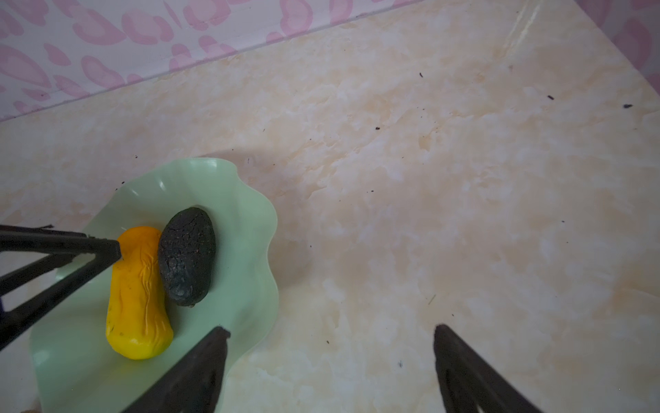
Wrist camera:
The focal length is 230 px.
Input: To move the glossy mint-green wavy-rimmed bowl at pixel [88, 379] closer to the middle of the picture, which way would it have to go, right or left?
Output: right
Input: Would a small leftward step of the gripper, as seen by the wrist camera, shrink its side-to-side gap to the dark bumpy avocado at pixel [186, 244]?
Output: yes
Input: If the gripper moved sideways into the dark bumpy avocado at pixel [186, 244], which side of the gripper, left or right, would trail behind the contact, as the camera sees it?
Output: right
